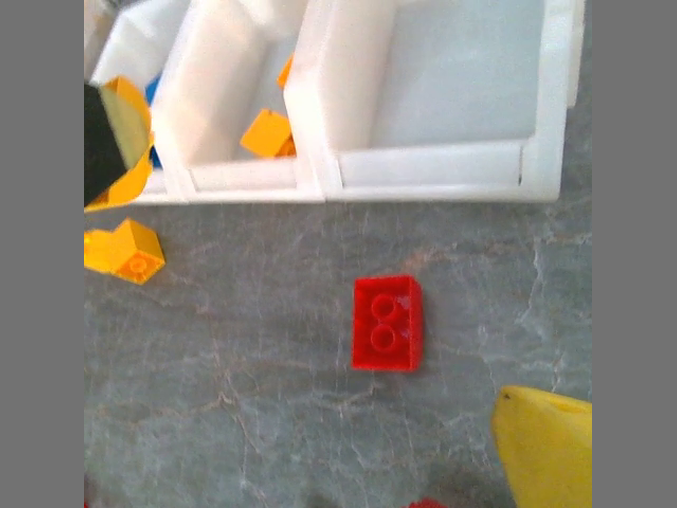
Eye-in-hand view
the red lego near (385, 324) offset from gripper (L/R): Right: 5.3cm.
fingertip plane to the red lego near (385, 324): 10.8cm.
